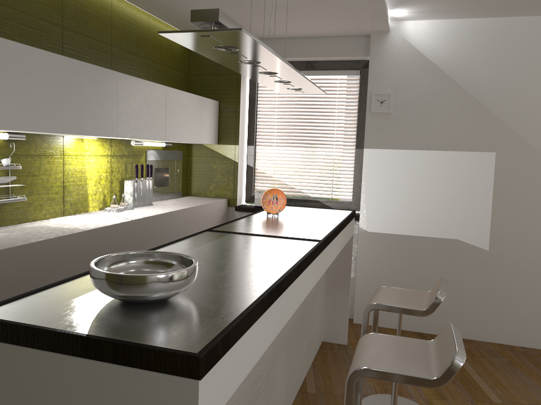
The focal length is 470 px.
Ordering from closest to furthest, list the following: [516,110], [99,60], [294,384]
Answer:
[294,384]
[99,60]
[516,110]

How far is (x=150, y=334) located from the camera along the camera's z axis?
1.12 m

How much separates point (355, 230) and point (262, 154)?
49.0 inches

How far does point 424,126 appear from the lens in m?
4.09

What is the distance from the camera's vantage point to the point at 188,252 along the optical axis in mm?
2028

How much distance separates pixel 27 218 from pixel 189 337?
86.2 inches

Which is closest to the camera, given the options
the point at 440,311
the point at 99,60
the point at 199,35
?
the point at 199,35

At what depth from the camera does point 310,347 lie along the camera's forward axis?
3.44m

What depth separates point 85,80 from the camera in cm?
279

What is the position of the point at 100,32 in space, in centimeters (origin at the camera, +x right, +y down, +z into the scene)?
(-123, -123, 340)

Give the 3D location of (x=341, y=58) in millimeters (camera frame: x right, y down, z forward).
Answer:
(666, -1355, 4393)

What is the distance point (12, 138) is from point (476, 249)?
3617 mm

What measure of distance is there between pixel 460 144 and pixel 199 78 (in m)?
2.59

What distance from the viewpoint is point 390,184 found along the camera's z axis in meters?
4.21

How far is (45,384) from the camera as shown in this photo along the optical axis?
1133mm

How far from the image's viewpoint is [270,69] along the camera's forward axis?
233cm

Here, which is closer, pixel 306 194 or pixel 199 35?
pixel 199 35

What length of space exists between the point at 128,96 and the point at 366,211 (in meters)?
2.30

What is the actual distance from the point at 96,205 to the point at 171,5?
163 centimetres

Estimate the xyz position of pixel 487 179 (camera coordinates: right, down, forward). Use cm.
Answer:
(184, -20, 398)

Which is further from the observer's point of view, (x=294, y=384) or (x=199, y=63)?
(x=199, y=63)

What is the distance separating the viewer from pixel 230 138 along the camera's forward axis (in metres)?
4.73

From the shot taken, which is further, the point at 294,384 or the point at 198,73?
the point at 198,73
